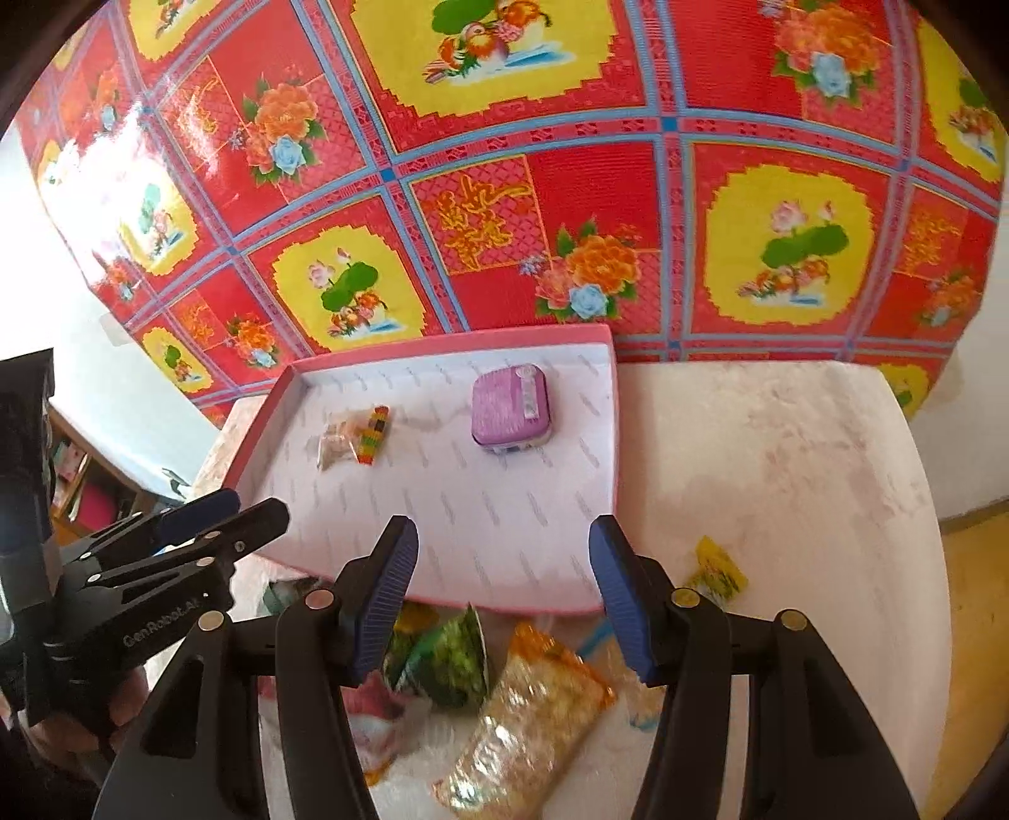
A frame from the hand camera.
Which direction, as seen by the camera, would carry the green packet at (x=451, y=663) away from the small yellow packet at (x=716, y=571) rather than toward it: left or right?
Left
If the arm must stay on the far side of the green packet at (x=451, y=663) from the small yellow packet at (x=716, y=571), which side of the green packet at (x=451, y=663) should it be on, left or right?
Left
